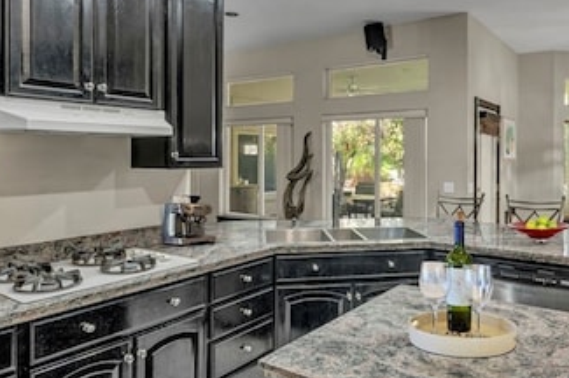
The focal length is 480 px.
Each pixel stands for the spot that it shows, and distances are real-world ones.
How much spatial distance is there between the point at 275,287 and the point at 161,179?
0.98 metres

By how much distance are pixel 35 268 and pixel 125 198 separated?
768 millimetres

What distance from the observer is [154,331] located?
7.20 ft

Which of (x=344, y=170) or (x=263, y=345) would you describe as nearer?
(x=263, y=345)

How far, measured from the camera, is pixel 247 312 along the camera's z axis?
8.71 feet

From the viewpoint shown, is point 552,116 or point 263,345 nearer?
point 263,345

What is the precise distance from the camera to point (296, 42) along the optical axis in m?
6.33

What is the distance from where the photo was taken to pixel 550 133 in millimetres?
6737

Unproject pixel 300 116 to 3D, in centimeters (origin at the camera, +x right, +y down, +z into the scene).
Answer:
(25, -98, 636)

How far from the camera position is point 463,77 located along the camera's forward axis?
490 centimetres

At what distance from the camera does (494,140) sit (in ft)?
19.0

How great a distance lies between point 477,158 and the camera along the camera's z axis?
514 cm

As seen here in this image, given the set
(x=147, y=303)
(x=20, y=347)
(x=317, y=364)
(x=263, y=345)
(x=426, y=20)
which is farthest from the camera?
(x=426, y=20)

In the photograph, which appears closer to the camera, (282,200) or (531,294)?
(531,294)

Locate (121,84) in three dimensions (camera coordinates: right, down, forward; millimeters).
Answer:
(-778, -521, 2455)

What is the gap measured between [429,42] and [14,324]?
15.5 ft

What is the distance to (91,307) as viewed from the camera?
1985 millimetres

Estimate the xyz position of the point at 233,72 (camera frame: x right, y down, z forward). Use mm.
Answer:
(-699, -1742, 7147)

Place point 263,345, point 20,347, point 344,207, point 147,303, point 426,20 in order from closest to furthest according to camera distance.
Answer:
1. point 20,347
2. point 147,303
3. point 263,345
4. point 426,20
5. point 344,207

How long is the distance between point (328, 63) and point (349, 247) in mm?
3754

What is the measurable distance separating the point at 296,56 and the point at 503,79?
2.85 metres

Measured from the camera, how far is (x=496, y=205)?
5899mm

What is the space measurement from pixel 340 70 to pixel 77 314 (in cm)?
478
